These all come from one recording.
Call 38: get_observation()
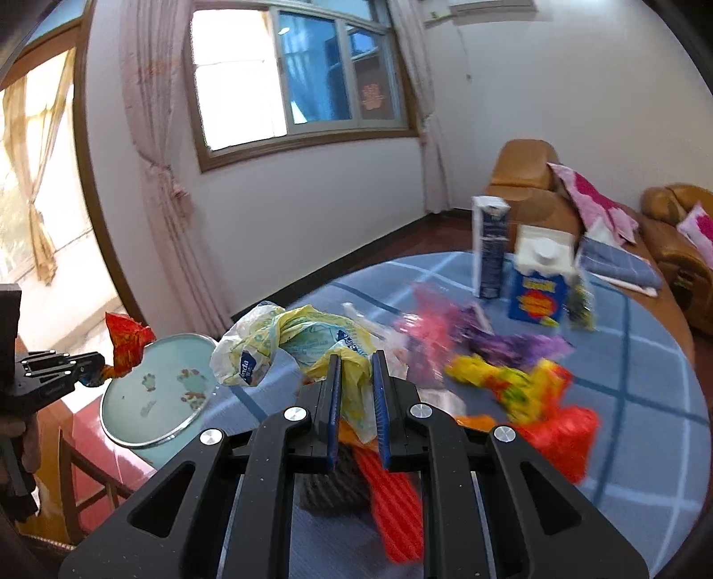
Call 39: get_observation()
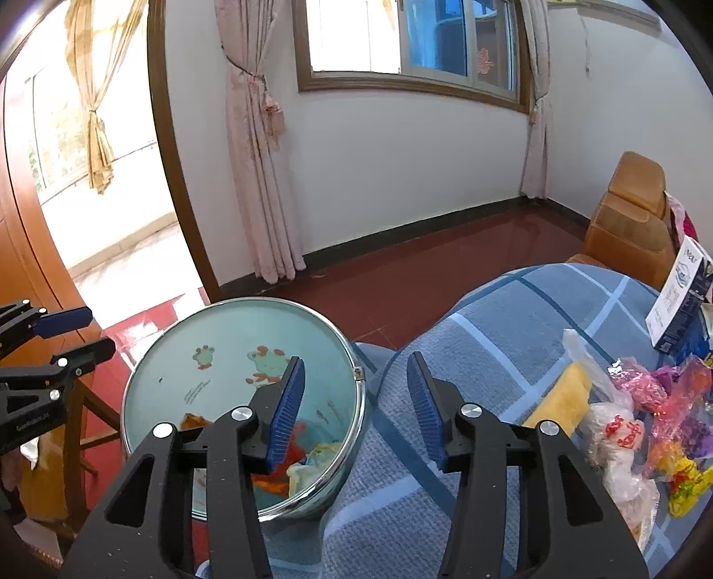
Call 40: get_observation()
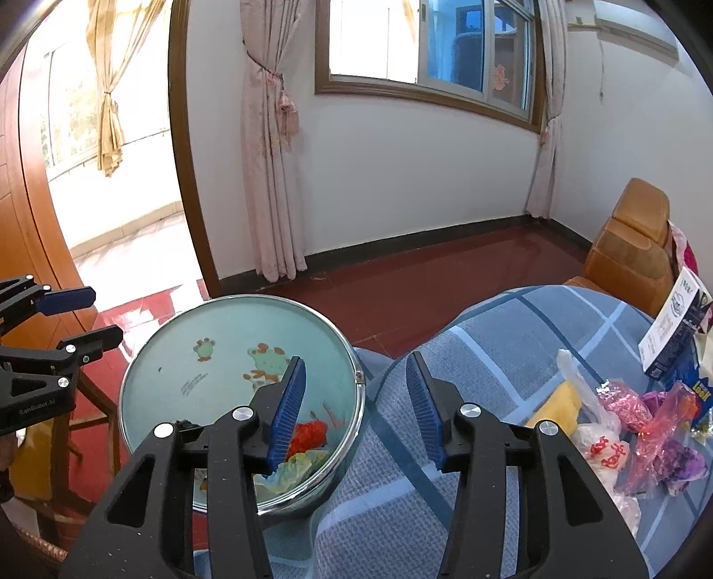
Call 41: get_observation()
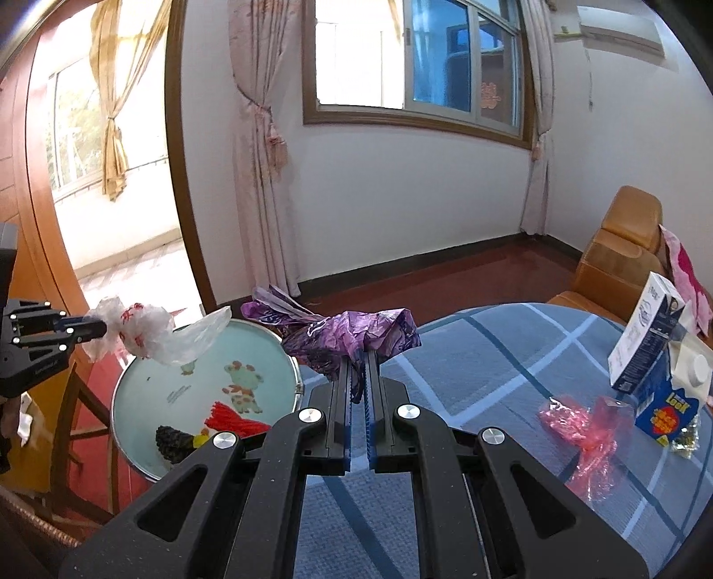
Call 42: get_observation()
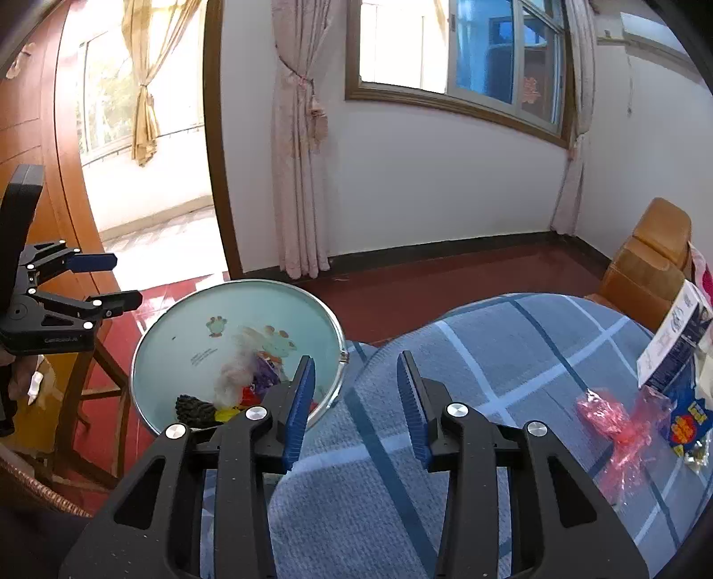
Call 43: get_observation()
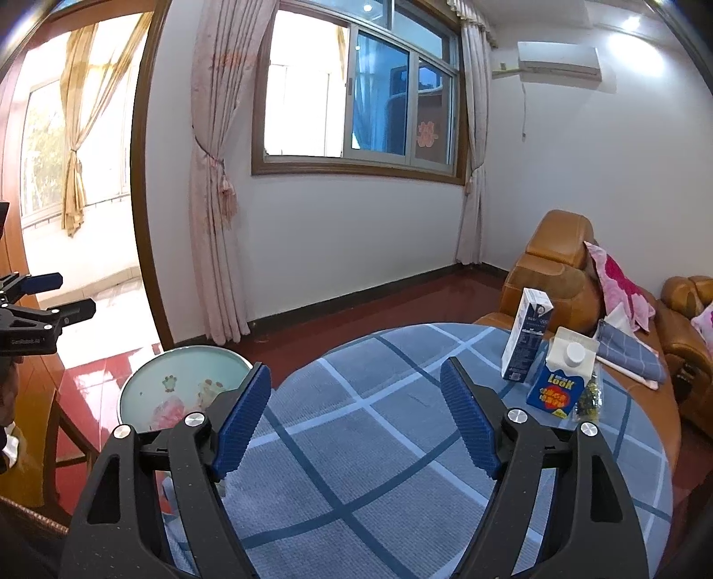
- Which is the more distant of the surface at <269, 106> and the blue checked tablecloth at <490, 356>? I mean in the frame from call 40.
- the surface at <269, 106>
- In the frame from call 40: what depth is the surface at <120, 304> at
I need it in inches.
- 46.1 in
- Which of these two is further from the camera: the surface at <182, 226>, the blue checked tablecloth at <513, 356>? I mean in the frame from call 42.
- the surface at <182, 226>
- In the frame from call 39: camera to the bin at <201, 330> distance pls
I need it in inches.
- 10.7 in
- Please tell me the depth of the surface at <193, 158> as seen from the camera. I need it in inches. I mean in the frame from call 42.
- 84.2 in
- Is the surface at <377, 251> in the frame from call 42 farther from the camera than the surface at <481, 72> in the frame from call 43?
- no
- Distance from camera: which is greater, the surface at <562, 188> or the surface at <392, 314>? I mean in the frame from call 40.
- the surface at <562, 188>
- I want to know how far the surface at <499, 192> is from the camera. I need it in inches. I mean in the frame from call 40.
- 68.4 in
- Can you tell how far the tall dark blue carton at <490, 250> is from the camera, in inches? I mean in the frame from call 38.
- 12.5 in
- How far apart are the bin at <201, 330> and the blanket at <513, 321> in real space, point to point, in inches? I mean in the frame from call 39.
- 12.5 in
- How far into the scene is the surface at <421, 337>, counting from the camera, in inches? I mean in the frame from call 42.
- 9.4 in
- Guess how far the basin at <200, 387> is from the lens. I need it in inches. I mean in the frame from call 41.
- 13.4 in
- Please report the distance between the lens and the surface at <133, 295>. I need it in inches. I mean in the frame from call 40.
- 48.6 in
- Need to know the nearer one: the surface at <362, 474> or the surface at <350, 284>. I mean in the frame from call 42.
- the surface at <362, 474>
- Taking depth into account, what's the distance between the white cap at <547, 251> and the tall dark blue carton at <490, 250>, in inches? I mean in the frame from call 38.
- 3.2 in
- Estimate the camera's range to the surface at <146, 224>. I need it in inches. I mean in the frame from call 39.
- 83.5 in
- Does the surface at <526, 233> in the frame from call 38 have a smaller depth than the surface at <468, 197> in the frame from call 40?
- yes
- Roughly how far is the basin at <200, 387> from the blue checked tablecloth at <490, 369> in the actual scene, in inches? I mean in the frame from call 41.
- 14.9 in
